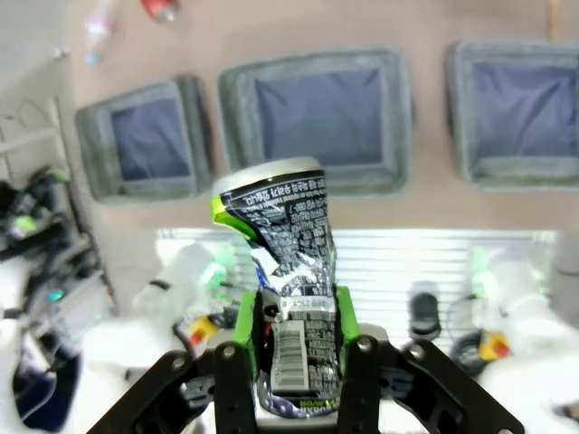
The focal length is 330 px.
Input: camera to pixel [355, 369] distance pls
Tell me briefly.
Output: Depth: 9.2 centimeters.
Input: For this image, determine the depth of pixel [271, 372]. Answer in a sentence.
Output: It's about 11.8 centimeters away.
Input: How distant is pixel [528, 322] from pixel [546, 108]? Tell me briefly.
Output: Around 37.6 centimeters, point to point.
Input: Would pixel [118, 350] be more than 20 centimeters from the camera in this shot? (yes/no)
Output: Yes
